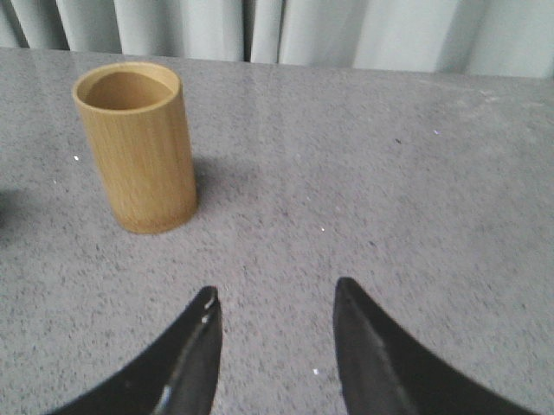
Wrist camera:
Question: You're looking through the wrist camera. How would you move to aim straight at the bamboo holder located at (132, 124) (centimeters)?
Answer: left: 10.3, up: 1.4

Question: tcp to the bamboo holder along the approach axis, how far
[centimeters] Leave out the unit.
Answer: 19.6

